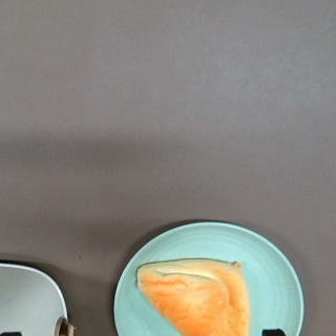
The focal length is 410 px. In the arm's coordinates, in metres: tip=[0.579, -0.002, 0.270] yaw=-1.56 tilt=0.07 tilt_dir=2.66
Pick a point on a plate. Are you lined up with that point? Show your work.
Plate: at (279, 288)
Going straight down, the gripper lands at: (173, 193)
Offset right in the image ≈ 0.113 m
Offset up in the image ≈ -0.103 m
Image right, in the arm's axes = (cos(yaw), sin(yaw)) = (cos(-1.56), sin(-1.56)) = (0.011, -1.000)
Image up, in the arm's axes = (-sin(yaw), cos(yaw)) = (1.000, 0.011)
Move = offset right · image right + offset up · image up = 0.113 · (0.011, -1.000) + (-0.103) · (1.000, 0.011) = (-0.102, -0.114) m
New position = tip + move = (0.579, -0.002) + (-0.102, -0.114) = (0.477, -0.116) m
Length of the move = √((-0.102)² + (-0.114)²) = 0.153 m
Lined up (within 0.02 m)? 0.153 ≥ 0.02, so no
